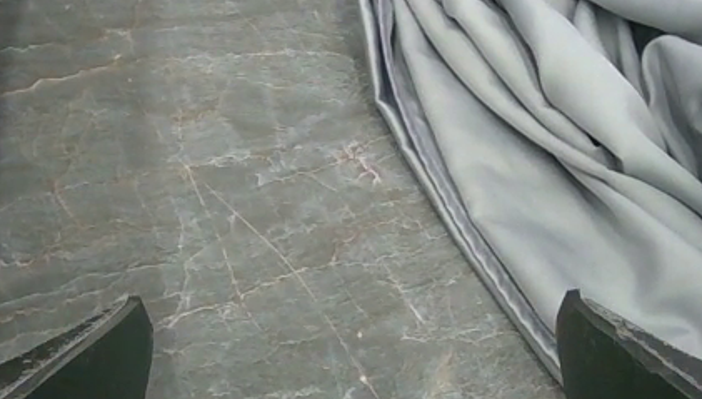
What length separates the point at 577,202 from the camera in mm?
308

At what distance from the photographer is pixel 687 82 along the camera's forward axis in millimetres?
299

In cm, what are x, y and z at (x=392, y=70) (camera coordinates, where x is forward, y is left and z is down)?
(32.2, -1.9, -5.6)

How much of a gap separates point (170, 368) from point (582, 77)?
0.644ft

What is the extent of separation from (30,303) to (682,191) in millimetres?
245

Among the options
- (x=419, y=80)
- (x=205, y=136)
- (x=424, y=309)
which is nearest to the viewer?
(x=424, y=309)

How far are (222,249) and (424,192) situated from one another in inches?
3.54

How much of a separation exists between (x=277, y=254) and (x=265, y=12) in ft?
0.46

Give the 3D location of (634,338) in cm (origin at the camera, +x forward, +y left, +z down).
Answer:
(11.3, -4.5, 2.2)

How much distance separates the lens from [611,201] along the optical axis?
29.1 centimetres

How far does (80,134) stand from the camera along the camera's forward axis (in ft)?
0.91

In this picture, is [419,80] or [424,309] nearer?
[424,309]

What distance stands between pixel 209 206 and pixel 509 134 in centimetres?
13.6

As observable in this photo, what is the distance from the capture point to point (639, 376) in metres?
0.10

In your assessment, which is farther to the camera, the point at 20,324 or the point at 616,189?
the point at 616,189

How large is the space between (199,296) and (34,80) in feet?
0.38

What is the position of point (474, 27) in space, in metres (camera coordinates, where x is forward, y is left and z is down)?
(0.322, -0.055, -0.076)

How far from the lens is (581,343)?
133 mm

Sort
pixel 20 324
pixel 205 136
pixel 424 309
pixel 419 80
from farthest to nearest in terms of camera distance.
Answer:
pixel 419 80 → pixel 205 136 → pixel 424 309 → pixel 20 324

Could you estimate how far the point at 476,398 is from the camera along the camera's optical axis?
9.70 inches

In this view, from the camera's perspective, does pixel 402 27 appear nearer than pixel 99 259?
No

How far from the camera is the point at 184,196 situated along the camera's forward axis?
27.1cm

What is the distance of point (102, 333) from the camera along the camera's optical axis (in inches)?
4.73
